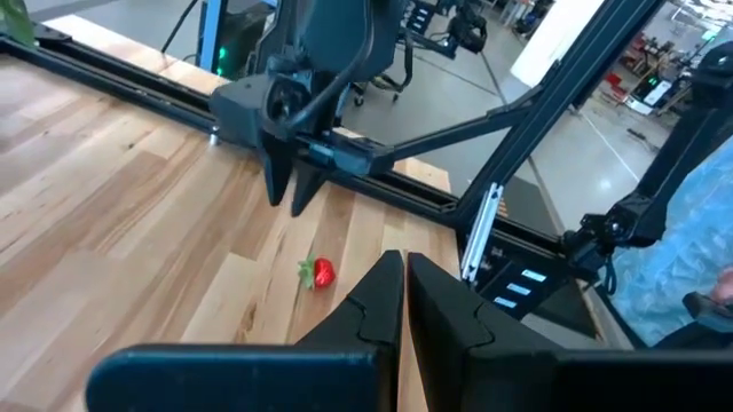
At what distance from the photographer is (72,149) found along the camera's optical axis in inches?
17.71

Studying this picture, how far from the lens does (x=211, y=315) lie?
369 millimetres

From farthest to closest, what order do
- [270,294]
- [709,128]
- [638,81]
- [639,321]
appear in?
[638,81] > [639,321] > [709,128] > [270,294]

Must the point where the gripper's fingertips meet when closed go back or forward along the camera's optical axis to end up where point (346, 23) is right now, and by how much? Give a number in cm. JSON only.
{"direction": "forward", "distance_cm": 12.7}

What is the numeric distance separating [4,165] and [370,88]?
9.497ft

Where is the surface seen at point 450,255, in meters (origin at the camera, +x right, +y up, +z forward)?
(0.129, -0.074, 0.583)

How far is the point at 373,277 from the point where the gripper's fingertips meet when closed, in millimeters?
25

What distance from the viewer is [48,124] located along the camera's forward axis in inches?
18.26

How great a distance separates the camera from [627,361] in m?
0.034

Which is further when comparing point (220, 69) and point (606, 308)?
point (606, 308)

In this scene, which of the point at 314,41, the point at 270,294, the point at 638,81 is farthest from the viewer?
the point at 638,81

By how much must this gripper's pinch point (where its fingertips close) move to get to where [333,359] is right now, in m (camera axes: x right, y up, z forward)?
(-0.013, 0.005, -0.075)

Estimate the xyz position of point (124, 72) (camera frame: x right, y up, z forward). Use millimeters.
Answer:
(-386, 215, 579)

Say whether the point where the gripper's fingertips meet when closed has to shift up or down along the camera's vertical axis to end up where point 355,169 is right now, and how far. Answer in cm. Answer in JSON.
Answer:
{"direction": "up", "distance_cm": 5.1}

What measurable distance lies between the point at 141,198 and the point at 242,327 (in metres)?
0.204

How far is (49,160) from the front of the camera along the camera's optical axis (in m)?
0.425

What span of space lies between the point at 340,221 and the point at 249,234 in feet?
0.449

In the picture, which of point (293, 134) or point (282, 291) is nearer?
point (293, 134)

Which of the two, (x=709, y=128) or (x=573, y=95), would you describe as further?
(x=709, y=128)

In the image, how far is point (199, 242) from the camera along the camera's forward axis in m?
0.425

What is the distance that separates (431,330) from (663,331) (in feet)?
7.427

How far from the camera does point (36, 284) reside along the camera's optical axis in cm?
32.6

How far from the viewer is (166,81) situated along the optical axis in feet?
1.972

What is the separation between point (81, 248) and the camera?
0.365m

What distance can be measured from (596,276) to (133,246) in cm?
72.9

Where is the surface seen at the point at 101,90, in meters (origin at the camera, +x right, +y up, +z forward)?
(-0.399, 0.176, 0.547)

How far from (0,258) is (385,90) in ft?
10.083
